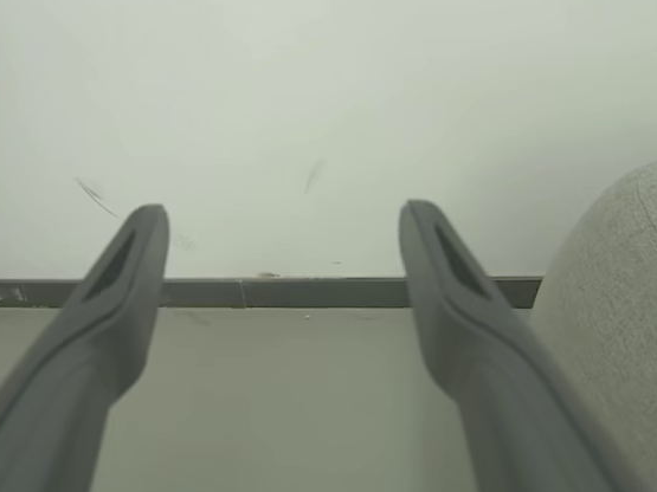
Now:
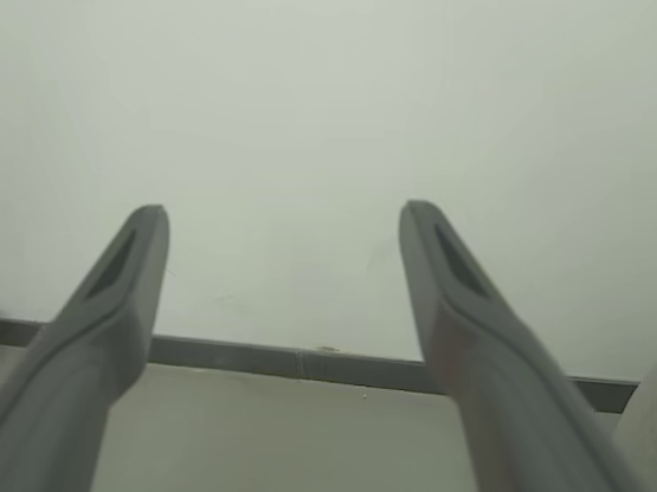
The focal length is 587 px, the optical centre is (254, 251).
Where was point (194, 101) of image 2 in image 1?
[105, 27]
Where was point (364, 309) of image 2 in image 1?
[303, 232]
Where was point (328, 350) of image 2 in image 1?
[269, 277]
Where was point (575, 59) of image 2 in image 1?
out of view
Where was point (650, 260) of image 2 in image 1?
[568, 156]
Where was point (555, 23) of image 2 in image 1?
out of view
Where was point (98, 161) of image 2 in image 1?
[13, 102]
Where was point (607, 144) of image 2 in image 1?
[520, 41]
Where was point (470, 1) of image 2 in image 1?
out of view
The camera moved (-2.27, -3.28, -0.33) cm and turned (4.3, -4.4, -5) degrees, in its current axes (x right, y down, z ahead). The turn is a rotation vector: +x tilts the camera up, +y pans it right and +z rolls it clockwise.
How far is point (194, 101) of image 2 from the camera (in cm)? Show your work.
Match in image 1: (105, 27)
Lens distortion: small
Corrected for the turn = (105, 27) rotated by (-4.3, 4.4, 5) degrees = (173, 69)
Shift in y = 69 - 101 = -32 px
Pixels from centre = 69 - 251 = -182 px
Depth = (focal length * move down - pixels from centre * move ahead) / shift = (587 * (-3.28) - (-182) * (-0.33)) / (-32) = (-1925.36 - 60.06) / (-32) = -1985.42 / (-32) = 62.0 cm
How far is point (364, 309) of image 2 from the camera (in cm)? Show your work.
Match in image 1: (303, 232)
Lens distortion: small
Corrected for the turn = (303, 232) rotated by (-4.3, 4.4, 5) degrees = (348, 282)
Shift in y = 282 - 309 = -27 px
Pixels from centre = 282 - 251 = 31 px
Depth = (focal length * move down - pixels from centre * move ahead) / shift = (587 * (-3.28) - 31 * (-0.33)) / (-27) = (-1925.36 - (-10.23)) / (-27) = -1915.13 / (-27) = 70.9 cm
